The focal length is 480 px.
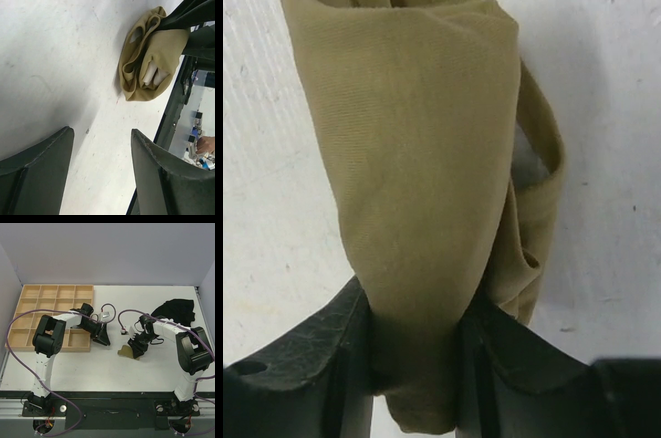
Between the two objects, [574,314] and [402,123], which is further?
[574,314]

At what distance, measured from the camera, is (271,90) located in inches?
5.82

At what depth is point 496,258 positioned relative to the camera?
11.5 centimetres

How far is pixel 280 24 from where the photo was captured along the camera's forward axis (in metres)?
0.139

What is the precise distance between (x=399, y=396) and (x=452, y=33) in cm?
8.1

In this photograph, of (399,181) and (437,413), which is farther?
(437,413)

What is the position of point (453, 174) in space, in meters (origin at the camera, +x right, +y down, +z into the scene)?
(0.002, -0.009, 0.092)

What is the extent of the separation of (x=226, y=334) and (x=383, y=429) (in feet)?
0.249

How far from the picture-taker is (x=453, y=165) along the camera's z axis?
0.091 meters

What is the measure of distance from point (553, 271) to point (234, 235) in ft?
0.374

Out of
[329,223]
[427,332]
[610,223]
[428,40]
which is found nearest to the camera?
[428,40]

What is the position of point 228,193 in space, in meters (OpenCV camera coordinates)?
(-0.076, -0.009, 0.168)

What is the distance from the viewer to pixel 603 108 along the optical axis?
12.1cm

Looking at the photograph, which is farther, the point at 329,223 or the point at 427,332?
the point at 329,223

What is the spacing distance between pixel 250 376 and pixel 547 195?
85 millimetres

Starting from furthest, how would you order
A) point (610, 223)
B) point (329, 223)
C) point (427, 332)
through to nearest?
point (329, 223), point (610, 223), point (427, 332)

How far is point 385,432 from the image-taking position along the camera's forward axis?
186 mm

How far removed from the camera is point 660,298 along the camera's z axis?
0.135 m

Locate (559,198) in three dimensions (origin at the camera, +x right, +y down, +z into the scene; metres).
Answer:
(0.032, -0.006, 0.133)

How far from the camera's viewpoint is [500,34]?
0.287 ft

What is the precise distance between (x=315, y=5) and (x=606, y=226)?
0.298ft

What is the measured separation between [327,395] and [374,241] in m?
0.037

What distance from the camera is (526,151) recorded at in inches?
5.10
